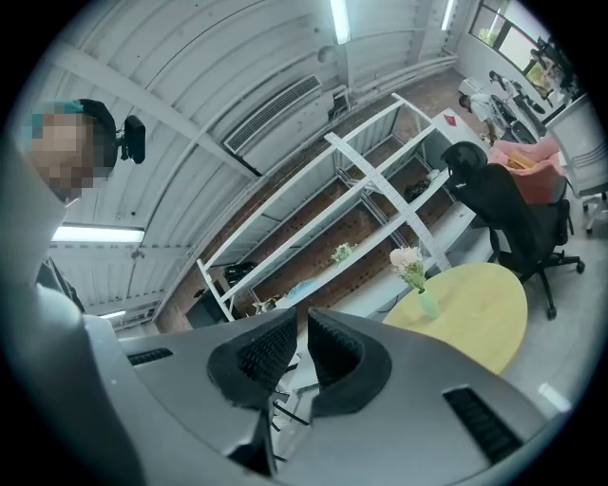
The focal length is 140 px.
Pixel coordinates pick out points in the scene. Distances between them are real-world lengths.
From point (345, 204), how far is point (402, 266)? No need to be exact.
About 91 centimeters
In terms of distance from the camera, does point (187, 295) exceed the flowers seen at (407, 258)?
Yes
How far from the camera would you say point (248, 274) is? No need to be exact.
About 129 centimeters
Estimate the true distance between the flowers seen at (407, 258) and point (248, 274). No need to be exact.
About 126 centimeters
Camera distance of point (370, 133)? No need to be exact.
About 126 centimeters
